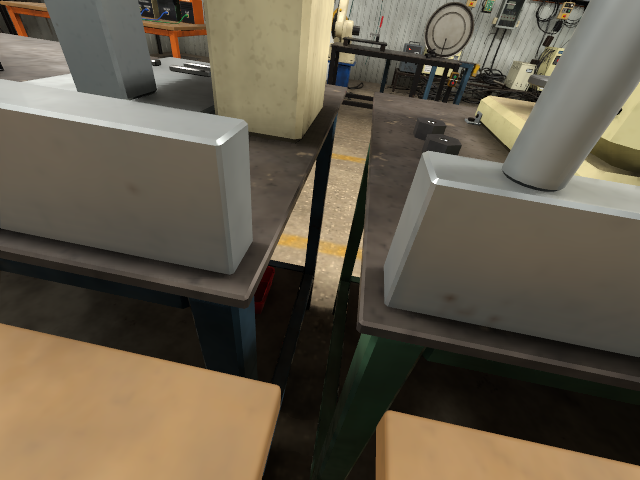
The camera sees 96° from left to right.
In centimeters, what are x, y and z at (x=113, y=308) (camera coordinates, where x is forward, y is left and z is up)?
(88.9, 63.7, -21.1)

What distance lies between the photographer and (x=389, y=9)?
5.270 metres

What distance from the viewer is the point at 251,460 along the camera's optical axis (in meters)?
0.115

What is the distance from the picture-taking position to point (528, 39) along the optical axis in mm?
5216

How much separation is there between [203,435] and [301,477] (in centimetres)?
88.3

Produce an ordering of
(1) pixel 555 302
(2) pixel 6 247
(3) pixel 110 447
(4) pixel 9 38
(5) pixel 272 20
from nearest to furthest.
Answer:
(3) pixel 110 447 → (1) pixel 555 302 → (2) pixel 6 247 → (5) pixel 272 20 → (4) pixel 9 38

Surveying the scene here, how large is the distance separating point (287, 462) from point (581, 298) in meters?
0.921

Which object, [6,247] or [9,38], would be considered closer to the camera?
[6,247]

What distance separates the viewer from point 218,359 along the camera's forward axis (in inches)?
10.22

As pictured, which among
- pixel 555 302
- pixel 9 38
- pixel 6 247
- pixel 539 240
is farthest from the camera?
pixel 9 38

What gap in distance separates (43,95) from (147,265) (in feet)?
0.356

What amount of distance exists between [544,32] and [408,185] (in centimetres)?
701.2

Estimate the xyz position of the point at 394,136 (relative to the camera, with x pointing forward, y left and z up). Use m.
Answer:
(0.467, -0.121, 0.168)

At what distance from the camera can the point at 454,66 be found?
3127mm

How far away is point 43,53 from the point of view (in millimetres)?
660

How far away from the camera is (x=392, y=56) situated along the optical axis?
316.3cm

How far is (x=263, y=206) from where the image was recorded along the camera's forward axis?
0.261m

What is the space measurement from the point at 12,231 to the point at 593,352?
38.8 centimetres

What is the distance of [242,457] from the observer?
11.5cm

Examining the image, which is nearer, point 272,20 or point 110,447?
point 110,447

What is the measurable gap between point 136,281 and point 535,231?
0.743 ft

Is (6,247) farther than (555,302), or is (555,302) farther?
(6,247)

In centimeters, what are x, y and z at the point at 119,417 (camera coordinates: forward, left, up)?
(12.1, 8.4, -7.5)
